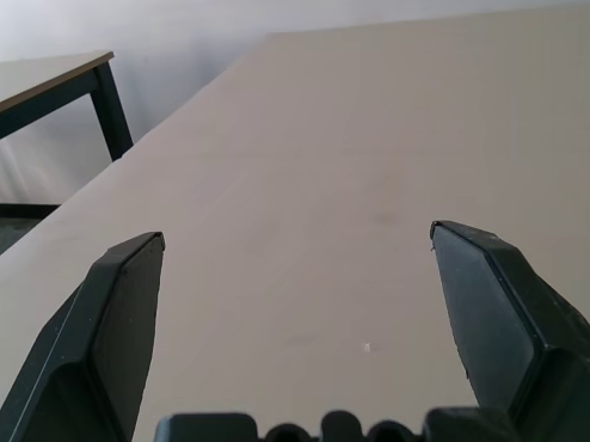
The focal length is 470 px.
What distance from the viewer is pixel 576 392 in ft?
0.250

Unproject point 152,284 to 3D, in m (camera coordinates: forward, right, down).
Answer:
(0.116, -0.036, 0.016)

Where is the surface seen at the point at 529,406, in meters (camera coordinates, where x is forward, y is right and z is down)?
(0.083, 0.040, 0.032)

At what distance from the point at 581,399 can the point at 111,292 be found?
0.271 ft

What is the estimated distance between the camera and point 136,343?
0.329 ft

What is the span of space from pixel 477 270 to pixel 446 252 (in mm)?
17

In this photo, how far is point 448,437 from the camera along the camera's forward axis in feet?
0.203

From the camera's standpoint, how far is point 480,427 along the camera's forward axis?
0.063 meters

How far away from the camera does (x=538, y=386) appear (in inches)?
3.19

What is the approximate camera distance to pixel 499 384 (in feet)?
0.295

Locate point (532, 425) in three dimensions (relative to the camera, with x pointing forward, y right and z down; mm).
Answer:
(84, 41, 36)

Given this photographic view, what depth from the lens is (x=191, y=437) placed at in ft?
0.200

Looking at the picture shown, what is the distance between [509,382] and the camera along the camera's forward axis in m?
0.087

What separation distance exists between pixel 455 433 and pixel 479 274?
4.5cm

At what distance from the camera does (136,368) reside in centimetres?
9.9

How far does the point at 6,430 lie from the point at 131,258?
45mm

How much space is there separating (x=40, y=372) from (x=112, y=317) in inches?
0.67
